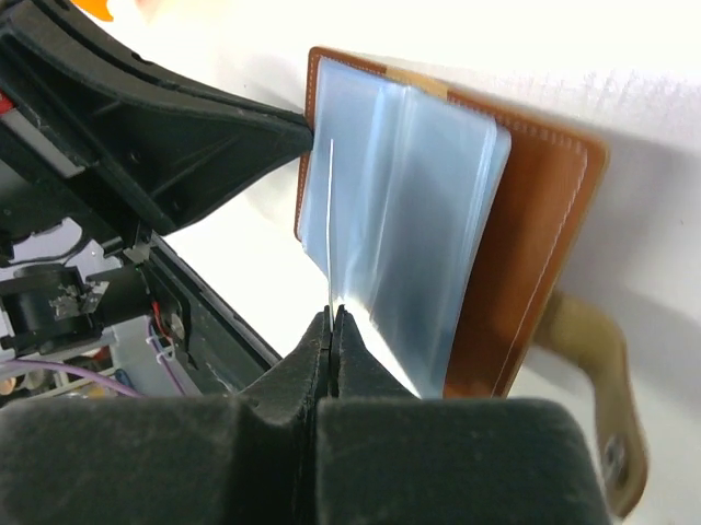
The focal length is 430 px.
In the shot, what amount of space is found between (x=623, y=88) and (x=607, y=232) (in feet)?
0.136

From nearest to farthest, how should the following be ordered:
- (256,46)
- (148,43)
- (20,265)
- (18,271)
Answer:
(256,46) → (148,43) → (18,271) → (20,265)

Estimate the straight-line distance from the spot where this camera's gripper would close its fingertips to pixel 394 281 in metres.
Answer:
0.036

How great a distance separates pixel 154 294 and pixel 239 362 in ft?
0.557

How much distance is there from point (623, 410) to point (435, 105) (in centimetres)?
11.2

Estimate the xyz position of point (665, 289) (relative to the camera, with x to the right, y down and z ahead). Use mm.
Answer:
(91, 7, 124)

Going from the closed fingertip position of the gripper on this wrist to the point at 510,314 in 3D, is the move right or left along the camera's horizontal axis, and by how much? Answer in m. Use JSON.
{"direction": "right", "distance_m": 0.059}

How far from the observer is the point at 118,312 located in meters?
0.472

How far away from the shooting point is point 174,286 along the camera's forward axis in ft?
1.488

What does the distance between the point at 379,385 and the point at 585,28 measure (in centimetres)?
11.6

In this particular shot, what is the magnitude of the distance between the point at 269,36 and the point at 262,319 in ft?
0.627

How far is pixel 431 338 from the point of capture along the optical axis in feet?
0.513

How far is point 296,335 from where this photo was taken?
0.292 metres

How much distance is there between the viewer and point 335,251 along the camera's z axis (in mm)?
205

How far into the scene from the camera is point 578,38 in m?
0.124

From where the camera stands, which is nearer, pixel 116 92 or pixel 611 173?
pixel 611 173

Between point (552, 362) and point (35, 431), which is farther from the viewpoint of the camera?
point (552, 362)

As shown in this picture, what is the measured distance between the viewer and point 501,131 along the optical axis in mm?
120

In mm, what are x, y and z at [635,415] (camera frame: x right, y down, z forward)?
(86, 46, 129)

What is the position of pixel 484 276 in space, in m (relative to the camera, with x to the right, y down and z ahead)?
(0.046, 0.004, 0.150)

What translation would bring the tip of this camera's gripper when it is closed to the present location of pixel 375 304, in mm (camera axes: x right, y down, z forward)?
(15, -2, 38)

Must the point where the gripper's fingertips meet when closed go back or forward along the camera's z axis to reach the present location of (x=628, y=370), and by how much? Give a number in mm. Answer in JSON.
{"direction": "back", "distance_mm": 19}

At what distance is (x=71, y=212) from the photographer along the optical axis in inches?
6.98

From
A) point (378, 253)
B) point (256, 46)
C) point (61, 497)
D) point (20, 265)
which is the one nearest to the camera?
point (61, 497)

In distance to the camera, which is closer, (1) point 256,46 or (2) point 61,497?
(2) point 61,497

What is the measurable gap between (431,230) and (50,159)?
0.484 feet

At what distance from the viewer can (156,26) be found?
329 mm
